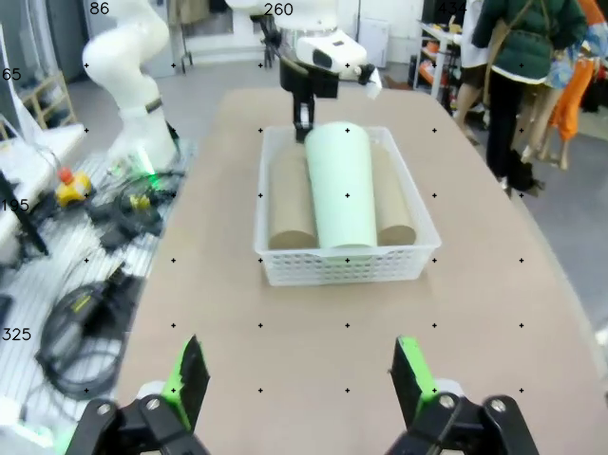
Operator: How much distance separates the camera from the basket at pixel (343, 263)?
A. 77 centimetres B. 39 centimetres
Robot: B. 39 centimetres
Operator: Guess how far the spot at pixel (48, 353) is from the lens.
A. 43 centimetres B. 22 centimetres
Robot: A. 43 centimetres
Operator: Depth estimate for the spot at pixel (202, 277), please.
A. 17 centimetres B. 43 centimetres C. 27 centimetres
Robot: B. 43 centimetres
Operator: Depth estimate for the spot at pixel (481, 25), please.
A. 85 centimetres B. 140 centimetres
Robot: B. 140 centimetres
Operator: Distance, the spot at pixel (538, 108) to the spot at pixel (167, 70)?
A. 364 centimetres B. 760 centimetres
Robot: A. 364 centimetres
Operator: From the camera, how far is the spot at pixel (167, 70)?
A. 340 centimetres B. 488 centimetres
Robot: A. 340 centimetres
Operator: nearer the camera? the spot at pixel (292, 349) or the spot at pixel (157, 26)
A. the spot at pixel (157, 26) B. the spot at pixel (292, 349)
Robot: B. the spot at pixel (292, 349)
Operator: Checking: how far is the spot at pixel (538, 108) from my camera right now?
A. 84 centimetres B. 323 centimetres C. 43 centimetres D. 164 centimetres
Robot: D. 164 centimetres
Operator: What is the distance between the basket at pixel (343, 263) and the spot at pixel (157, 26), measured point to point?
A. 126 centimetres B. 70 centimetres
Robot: B. 70 centimetres
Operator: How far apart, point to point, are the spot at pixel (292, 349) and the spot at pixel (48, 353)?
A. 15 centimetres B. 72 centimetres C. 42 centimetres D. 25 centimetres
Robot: C. 42 centimetres
